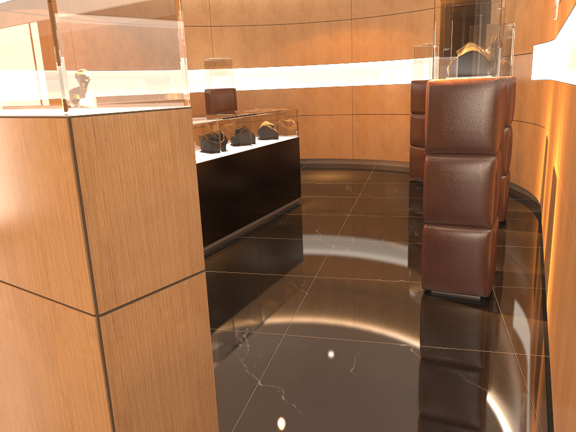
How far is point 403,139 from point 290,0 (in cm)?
325

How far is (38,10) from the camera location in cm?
119

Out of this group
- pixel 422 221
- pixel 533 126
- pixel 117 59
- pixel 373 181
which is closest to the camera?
pixel 117 59

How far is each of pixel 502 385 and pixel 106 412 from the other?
197cm

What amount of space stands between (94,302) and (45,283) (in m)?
0.22

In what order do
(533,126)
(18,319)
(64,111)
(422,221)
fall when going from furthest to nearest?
(533,126) → (422,221) → (18,319) → (64,111)

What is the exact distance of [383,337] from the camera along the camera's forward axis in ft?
10.2

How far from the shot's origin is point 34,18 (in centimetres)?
121

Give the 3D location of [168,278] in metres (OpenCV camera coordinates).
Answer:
(-0.36, 0.19, 1.52)

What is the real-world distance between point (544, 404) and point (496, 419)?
28 centimetres

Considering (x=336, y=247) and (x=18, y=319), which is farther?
(x=336, y=247)

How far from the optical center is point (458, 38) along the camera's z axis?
127 inches

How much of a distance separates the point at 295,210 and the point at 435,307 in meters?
3.05

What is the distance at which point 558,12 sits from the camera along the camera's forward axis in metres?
4.63

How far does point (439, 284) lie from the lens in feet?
11.9

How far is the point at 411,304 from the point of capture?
11.6 feet

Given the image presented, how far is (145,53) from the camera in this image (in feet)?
4.50

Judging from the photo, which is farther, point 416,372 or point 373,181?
point 373,181

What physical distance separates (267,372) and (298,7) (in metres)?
8.03

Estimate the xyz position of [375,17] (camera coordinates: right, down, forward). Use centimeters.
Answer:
(151, -345, 887)

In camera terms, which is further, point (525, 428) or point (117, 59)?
point (525, 428)

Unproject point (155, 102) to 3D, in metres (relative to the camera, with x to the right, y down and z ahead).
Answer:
(-0.37, -0.31, 1.42)

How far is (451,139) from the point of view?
334 centimetres
